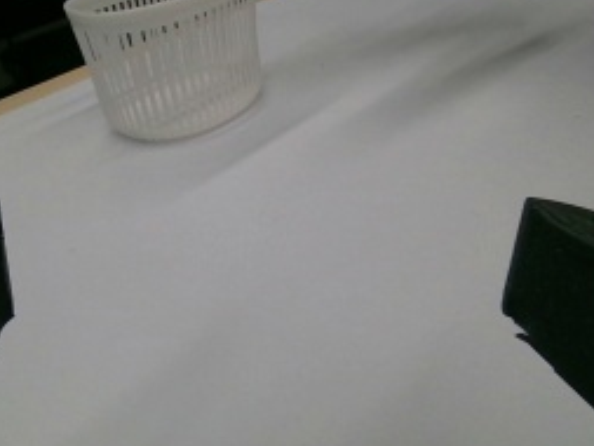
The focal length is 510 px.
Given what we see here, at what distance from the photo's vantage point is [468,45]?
454 mm

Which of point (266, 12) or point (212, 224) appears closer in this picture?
point (212, 224)

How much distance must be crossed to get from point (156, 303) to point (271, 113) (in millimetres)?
195

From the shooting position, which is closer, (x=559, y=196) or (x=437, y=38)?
(x=559, y=196)

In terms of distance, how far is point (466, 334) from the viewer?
212 millimetres

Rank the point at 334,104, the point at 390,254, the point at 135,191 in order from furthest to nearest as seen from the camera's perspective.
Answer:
the point at 334,104 > the point at 135,191 > the point at 390,254

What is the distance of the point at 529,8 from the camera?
0.52 metres

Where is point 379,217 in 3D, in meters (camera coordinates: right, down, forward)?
(0.041, -0.003, 0.274)

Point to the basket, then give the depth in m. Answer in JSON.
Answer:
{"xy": [172, 43], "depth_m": 0.311}

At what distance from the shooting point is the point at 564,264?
0.09 metres

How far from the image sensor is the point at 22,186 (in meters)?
0.32

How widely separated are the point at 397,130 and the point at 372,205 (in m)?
0.09

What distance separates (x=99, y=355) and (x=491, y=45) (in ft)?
1.31

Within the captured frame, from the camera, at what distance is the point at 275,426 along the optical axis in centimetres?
18.1

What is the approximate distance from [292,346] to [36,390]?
4.14 inches

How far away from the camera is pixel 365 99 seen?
0.39 meters

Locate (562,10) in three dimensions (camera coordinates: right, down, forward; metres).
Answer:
(0.243, -0.198, 0.509)

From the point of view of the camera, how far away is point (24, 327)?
220 millimetres
